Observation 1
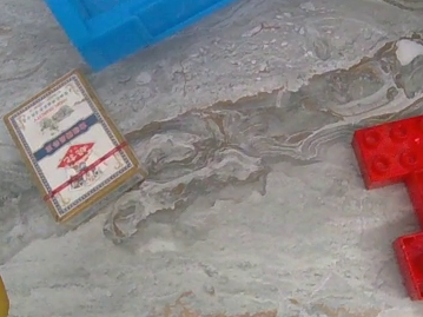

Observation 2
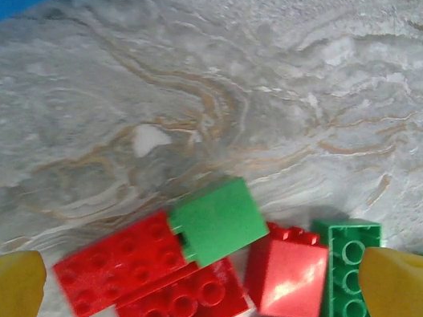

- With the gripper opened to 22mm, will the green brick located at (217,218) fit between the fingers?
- no
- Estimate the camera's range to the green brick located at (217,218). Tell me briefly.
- About 155mm from the camera.
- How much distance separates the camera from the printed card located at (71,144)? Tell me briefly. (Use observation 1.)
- 289mm, roughly.
